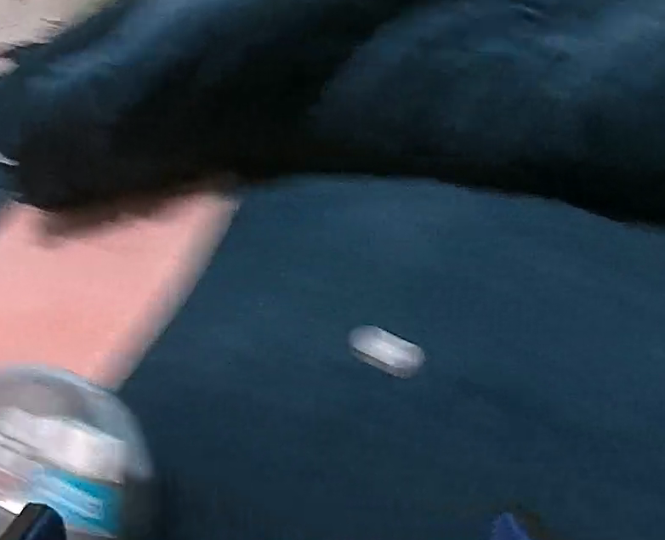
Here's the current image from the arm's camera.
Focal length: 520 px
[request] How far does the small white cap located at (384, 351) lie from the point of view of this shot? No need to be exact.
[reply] 40 centimetres
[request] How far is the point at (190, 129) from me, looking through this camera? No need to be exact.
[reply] 60 centimetres
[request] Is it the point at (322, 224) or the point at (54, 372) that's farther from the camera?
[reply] The point at (322, 224)
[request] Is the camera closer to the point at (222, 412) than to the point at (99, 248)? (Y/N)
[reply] Y
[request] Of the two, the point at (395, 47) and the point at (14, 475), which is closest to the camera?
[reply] The point at (14, 475)
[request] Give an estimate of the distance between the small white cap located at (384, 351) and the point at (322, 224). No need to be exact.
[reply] 23 centimetres
